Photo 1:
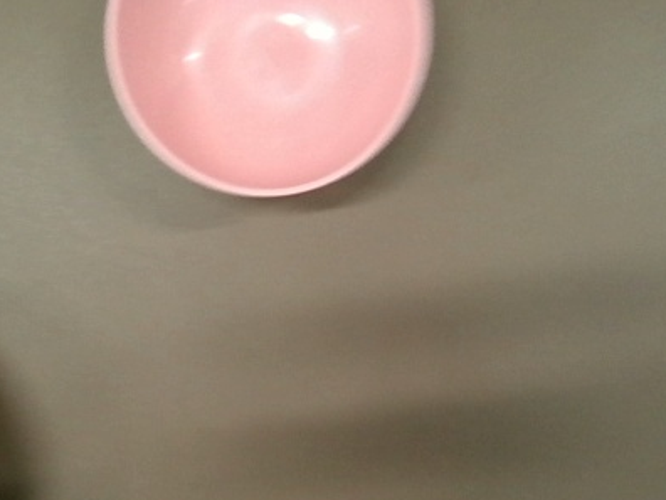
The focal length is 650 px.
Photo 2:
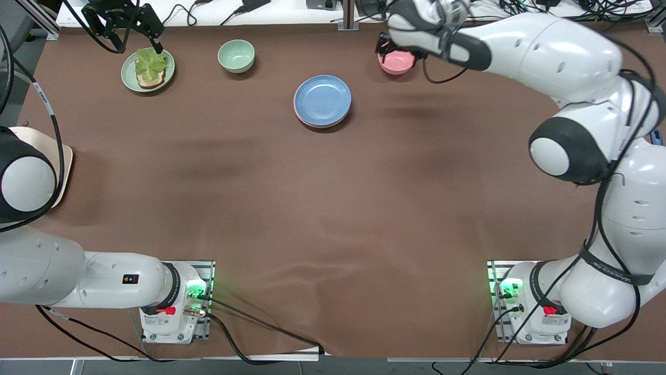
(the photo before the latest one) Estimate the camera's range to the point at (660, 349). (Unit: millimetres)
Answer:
Around 352mm.
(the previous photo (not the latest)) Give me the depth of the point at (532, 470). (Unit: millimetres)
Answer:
Around 349mm.
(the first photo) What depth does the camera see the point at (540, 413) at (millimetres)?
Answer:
Around 349mm.
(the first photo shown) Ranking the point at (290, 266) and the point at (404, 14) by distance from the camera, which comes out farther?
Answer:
The point at (290, 266).
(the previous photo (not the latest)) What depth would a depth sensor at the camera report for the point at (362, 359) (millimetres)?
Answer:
Around 343mm.
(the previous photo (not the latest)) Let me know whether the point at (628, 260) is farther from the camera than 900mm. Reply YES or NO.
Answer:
NO.
